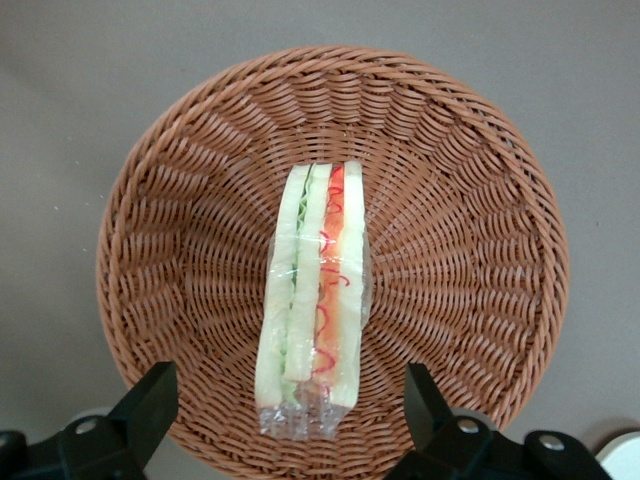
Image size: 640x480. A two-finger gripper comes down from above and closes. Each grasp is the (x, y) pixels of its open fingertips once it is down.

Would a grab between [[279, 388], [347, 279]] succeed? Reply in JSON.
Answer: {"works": false, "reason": "finger_hits_object"}

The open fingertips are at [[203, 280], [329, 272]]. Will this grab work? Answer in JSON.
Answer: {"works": false, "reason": "finger_hits_object"}

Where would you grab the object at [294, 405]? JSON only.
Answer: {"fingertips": [[231, 328], [393, 316]]}

